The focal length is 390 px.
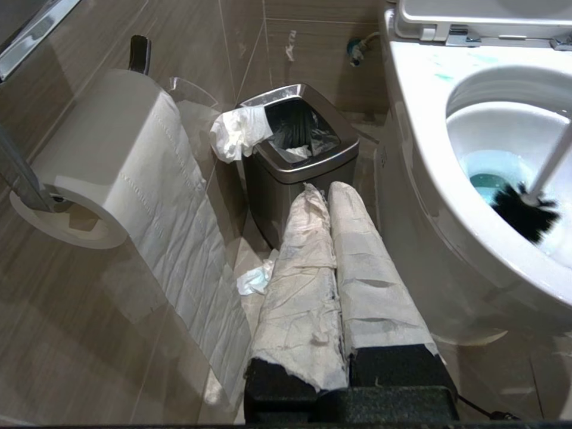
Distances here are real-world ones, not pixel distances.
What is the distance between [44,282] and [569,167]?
732 mm

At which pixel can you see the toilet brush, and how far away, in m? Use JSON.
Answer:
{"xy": [529, 214], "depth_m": 0.628}

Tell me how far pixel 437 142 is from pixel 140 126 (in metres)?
0.396

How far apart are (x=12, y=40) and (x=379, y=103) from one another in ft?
3.626

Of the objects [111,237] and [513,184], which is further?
[513,184]

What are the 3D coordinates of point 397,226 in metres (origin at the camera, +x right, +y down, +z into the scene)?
(0.178, 0.019, 0.621)

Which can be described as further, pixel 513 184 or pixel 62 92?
pixel 513 184

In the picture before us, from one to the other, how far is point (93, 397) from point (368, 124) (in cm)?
102.6

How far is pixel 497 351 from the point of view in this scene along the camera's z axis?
0.743 m

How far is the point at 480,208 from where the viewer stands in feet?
1.434

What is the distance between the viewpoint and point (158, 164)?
0.819ft

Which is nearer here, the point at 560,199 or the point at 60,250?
the point at 60,250

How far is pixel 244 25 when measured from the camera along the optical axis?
0.818 meters

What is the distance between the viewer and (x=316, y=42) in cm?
104.7

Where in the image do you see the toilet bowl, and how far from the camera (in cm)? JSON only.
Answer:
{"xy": [431, 196], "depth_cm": 47.2}

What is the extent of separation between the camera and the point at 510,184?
687 millimetres

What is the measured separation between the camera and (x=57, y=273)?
30.4 centimetres

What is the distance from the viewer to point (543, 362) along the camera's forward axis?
2.387 feet

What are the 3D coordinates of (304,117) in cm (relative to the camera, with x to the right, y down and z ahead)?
(3.6, -19.8, 79.1)
